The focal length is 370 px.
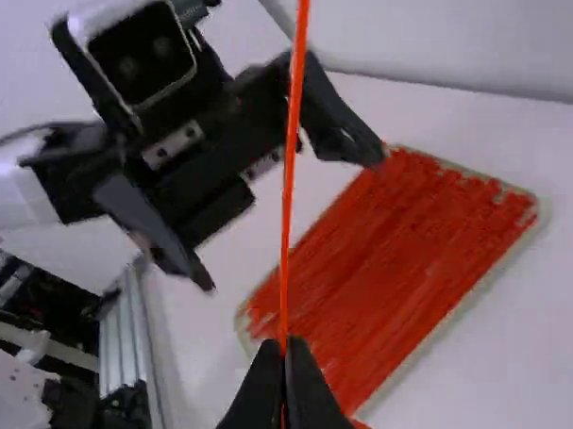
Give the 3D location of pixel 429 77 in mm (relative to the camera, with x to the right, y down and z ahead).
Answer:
(240, -231, 628)

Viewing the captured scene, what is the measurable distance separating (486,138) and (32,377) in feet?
2.030

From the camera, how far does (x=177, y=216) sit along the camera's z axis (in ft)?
0.745

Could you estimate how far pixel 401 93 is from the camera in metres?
0.642

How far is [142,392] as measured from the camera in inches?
22.19

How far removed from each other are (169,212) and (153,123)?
5.3 centimetres

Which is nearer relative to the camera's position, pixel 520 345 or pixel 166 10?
pixel 166 10

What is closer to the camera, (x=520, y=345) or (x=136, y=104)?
(x=136, y=104)

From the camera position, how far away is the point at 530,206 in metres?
0.377

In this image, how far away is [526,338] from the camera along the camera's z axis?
0.323 meters

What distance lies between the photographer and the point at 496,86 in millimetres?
522

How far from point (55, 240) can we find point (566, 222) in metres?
0.912

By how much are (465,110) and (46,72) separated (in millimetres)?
738

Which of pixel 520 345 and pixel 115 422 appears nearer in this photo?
pixel 520 345

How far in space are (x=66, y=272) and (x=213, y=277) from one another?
1.344 feet

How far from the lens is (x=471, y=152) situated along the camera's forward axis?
1.566 feet

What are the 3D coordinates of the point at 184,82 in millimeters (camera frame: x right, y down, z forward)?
(-51, -67, 187)

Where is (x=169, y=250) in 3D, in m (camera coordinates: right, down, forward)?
(-0.062, 0.019, 0.195)

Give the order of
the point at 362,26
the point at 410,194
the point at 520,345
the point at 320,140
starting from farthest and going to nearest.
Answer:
the point at 362,26
the point at 410,194
the point at 520,345
the point at 320,140

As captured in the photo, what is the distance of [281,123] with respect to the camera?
235 millimetres

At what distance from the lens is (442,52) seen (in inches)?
21.83

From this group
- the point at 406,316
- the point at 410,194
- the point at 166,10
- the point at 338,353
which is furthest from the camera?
the point at 410,194

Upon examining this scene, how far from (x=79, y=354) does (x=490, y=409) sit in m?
1.246
